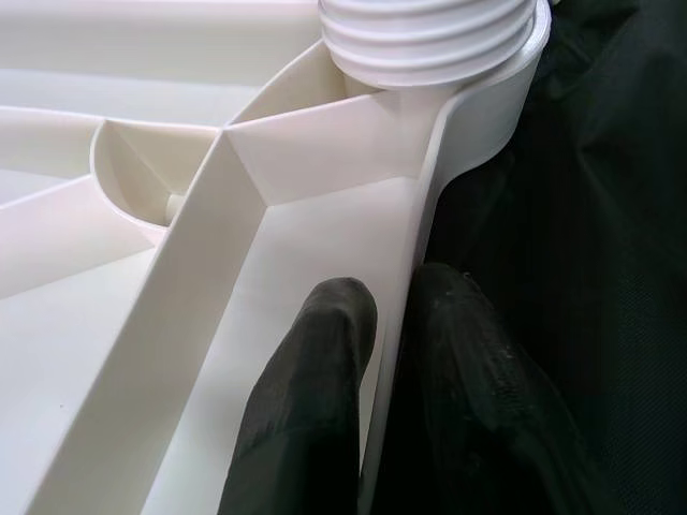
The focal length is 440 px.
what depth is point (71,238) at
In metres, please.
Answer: roughly 0.149 m
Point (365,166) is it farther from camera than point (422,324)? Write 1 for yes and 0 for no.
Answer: 1
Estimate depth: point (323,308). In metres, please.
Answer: roughly 0.074 m
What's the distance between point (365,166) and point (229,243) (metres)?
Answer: roughly 0.051 m
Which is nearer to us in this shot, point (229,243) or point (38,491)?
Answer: point (38,491)
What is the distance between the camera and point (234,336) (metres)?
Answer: roughly 0.134 m
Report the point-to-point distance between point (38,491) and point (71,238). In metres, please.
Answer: roughly 0.092 m
